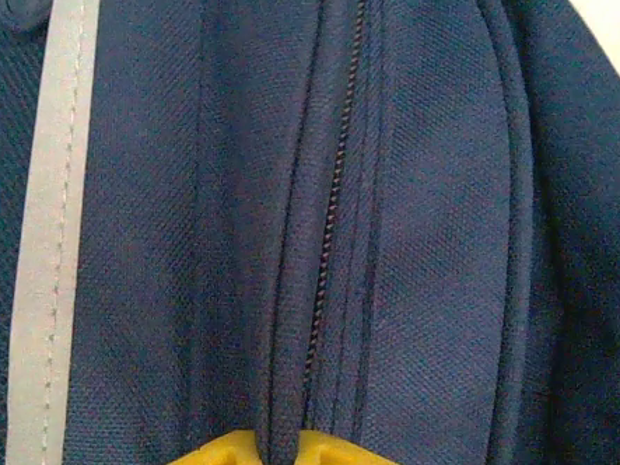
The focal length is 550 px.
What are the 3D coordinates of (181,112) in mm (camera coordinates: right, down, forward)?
(-26, -24, 111)

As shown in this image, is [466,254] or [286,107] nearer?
[286,107]

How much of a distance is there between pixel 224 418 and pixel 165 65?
7.1 centimetres

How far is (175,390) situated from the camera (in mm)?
103

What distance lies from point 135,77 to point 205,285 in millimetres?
45

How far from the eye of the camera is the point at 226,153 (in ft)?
0.334

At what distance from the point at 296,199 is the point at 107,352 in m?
0.049

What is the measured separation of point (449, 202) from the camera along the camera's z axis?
0.402 feet

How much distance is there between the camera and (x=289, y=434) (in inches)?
3.12

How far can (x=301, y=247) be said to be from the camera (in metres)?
0.084

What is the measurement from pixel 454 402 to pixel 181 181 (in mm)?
75

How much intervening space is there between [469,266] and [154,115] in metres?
0.075

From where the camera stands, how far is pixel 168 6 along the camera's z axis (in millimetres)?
115

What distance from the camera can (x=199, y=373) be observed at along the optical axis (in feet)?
0.337

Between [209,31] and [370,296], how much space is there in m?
0.062

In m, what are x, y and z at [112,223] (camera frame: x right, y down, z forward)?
(-0.039, -0.002, 0.106)

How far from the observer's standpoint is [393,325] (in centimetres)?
11.4

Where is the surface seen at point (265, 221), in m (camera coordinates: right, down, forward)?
(-0.007, -0.002, 0.086)

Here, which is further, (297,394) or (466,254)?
(466,254)

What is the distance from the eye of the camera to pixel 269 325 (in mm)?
82
